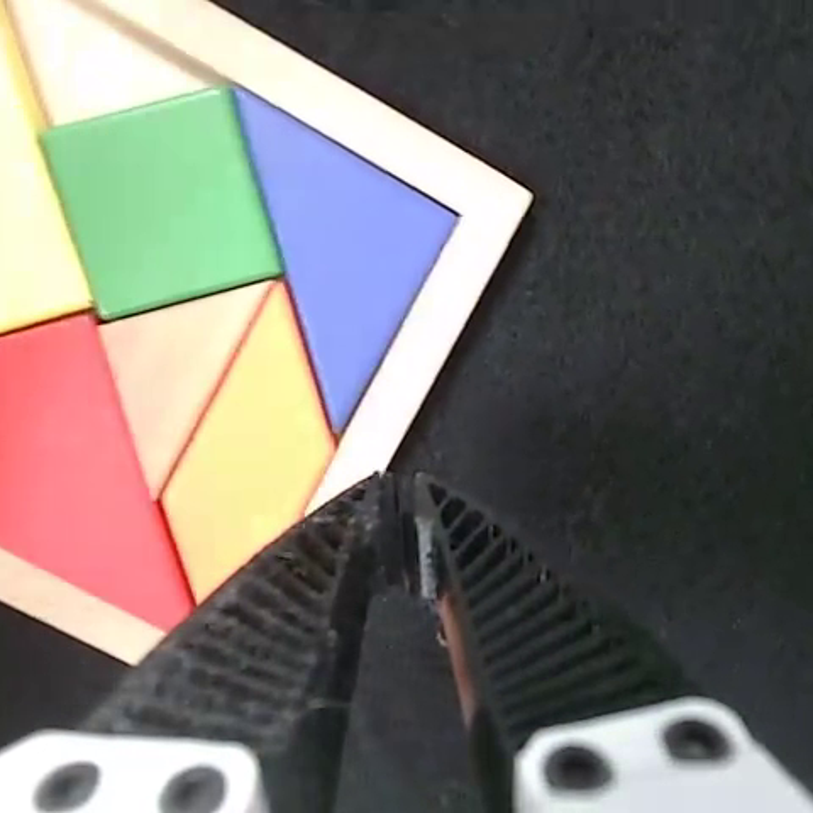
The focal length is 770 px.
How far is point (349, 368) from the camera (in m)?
0.159
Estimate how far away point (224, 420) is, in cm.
15.9
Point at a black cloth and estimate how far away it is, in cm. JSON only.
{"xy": [725, 381], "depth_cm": 16.5}
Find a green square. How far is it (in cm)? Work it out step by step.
Position in the image: (156, 185)
Opposite edges: (137, 109), (186, 299)
Apparent span = √((186 - 137)² + (299 - 109)²) = 196 px
Physical span ≈ 3.8 cm
Distance = focal length × physical span / apparent span = 770 × 3.8 / 196 = 14.9 cm
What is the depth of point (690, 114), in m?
0.159
